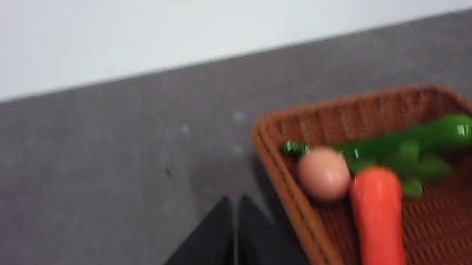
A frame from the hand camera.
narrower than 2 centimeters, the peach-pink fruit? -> No
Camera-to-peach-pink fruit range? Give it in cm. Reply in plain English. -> The peach-pink fruit sits about 39.1 centimeters away.
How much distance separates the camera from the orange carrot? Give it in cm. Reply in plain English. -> It's roughly 32.1 centimeters from the lens.
